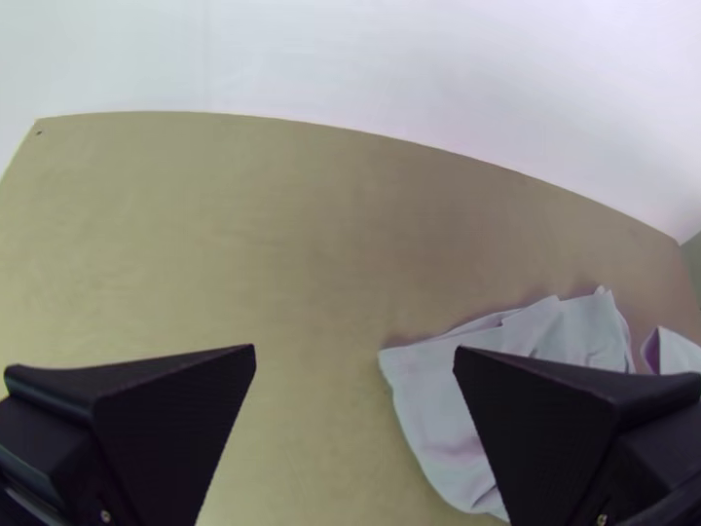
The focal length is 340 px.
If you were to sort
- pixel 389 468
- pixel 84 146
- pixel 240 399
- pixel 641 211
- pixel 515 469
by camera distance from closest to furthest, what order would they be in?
pixel 515 469 → pixel 240 399 → pixel 389 468 → pixel 84 146 → pixel 641 211

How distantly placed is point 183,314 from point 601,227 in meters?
0.53

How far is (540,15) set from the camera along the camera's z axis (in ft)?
0.69

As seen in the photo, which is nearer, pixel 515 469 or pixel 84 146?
pixel 515 469

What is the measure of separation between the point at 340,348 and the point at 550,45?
34.4 centimetres

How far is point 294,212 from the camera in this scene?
26.9 cm

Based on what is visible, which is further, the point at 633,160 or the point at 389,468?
the point at 633,160

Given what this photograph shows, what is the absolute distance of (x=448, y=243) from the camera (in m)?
0.30

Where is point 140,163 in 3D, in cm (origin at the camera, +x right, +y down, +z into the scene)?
(-18.8, -9.0, 25.0)

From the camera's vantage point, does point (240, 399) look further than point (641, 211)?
No

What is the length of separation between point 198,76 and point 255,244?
0.603 ft

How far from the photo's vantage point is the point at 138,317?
0.654 feet

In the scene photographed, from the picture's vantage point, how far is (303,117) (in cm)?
32.4

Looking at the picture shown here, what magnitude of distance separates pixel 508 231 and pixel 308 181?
0.21 m

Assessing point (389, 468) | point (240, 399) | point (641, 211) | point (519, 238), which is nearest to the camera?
point (240, 399)

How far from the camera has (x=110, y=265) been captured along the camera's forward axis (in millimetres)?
207

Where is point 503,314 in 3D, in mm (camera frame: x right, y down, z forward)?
(135, 45, 273)

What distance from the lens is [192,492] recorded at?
6.0cm

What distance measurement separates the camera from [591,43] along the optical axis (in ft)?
0.73

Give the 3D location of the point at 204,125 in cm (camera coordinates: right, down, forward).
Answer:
(-14.2, -13.4, 28.7)

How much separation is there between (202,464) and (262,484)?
14.3 centimetres

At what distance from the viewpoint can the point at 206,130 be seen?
28.5cm

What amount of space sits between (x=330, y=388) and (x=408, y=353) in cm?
6.1
